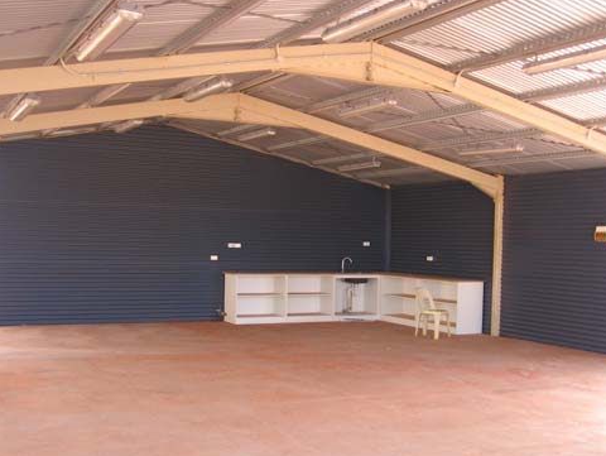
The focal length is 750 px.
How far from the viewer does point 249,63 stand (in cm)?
787

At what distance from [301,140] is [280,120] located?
204cm

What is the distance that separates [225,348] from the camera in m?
11.0

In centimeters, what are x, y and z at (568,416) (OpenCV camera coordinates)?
(256, 181, 717)

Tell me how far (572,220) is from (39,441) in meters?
8.85

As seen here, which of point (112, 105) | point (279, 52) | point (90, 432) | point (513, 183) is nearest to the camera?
point (90, 432)

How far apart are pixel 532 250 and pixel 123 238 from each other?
724cm

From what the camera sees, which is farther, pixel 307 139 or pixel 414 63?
pixel 307 139

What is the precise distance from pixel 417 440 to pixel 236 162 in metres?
9.43

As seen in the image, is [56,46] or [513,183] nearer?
[56,46]

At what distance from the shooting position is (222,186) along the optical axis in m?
14.7

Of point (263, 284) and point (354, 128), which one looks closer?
point (354, 128)

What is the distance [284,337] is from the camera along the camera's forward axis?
40.2ft

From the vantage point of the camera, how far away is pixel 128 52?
747 centimetres

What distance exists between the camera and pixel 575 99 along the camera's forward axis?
8.81 m

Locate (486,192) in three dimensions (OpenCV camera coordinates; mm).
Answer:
(3261, -628, 13263)

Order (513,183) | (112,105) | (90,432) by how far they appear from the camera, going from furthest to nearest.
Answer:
(513,183) > (112,105) > (90,432)

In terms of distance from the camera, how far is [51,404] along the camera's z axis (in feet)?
23.5

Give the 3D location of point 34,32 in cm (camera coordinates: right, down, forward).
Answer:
(-221, -162, 624)

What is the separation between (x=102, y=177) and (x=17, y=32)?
7.64 m

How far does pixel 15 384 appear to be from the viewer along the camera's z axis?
317 inches

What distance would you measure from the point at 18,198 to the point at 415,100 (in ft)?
23.6

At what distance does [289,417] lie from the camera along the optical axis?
6.89 metres
